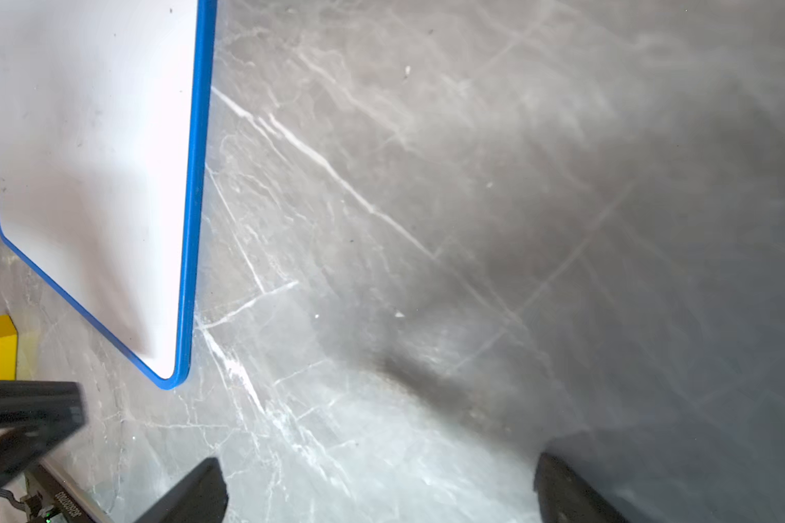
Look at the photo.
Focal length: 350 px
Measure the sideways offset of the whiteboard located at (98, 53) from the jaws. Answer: 164mm left.
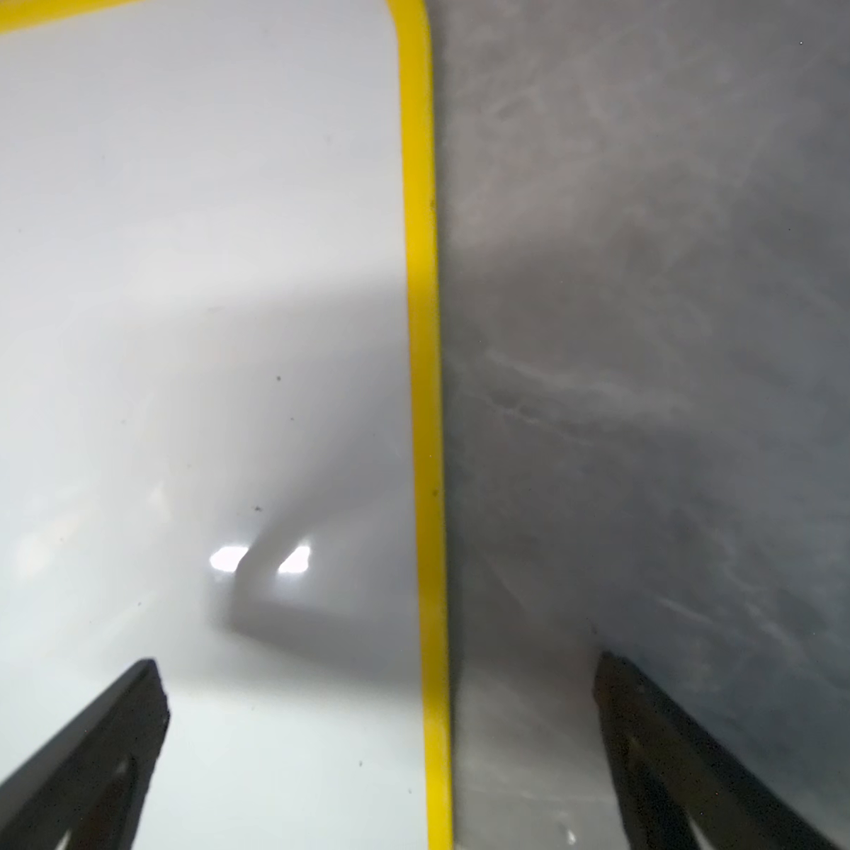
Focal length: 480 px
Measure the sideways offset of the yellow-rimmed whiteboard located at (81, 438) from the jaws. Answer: 74mm left.
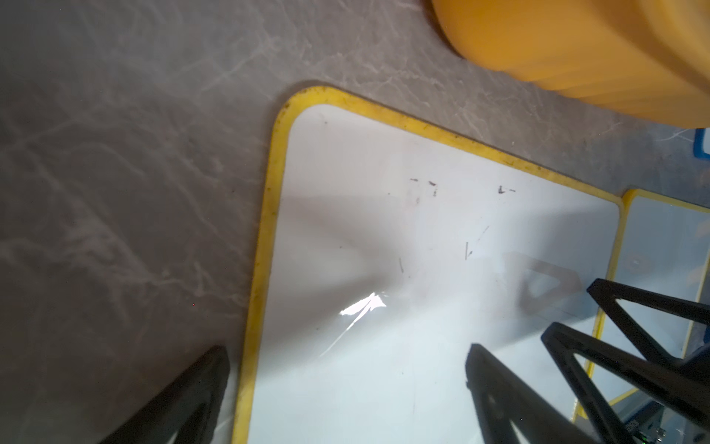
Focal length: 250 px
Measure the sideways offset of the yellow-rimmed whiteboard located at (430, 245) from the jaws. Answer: 43mm right.
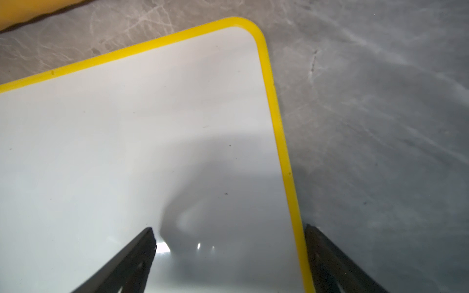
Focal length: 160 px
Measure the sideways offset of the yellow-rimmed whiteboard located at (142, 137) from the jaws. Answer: 59mm left.
